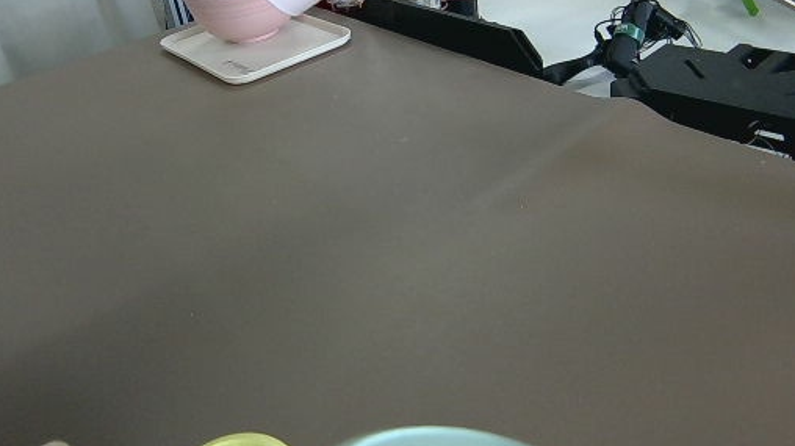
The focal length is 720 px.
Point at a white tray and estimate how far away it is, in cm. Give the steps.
Pixel: (305, 38)
Endpoints: (182, 57), (345, 43)
Size in pixels = √((345 - 182)² + (57 - 43)²) = 164 px
Actual size ≈ 26.4 cm
Distance from the camera = focal length · actual size / size in pixels = 720 · 26.4 / 164 = 115.9 cm
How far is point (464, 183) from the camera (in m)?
0.704
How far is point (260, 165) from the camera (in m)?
0.805
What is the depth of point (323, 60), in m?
1.069
